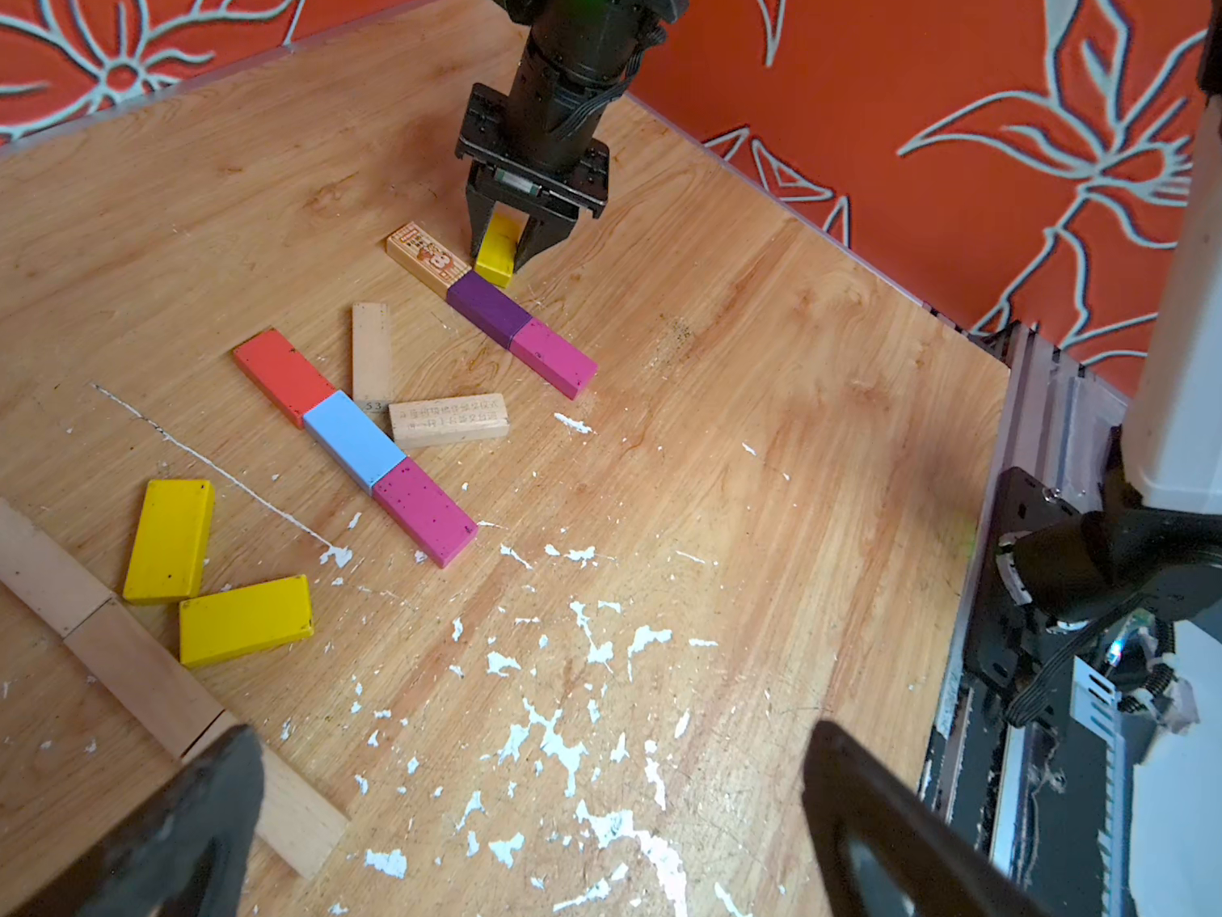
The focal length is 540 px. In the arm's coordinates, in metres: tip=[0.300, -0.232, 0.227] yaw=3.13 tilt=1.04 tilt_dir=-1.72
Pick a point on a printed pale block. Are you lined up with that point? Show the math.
Printed pale block: pixel (427, 256)
Where the gripper would land, going straight down: (440, 784)
Error right in the image ≈ -0.040 m
Error up in the image ≈ 0.320 m
Image right, in the arm's axes = (cos(yaw), sin(yaw)) = (cos(3.13), sin(3.13)) = (-1.000, 0.012)
Image up, in the arm's axes = (-sin(yaw), cos(yaw)) = (-0.012, -1.000)
Move = error right · image right + error up · image up = -0.040 · (-1.000, 0.012) + 0.320 · (-0.012, -1.000) = (0.036, -0.320) m
Goal = tip + move = (0.300, -0.232) + (0.036, -0.320) = (0.336, -0.552) m
Distance to move = √(0.036² + (-0.320)²) = 0.322 m
Lined up (within 0.02 m)? 0.322 ≥ 0.02, so no
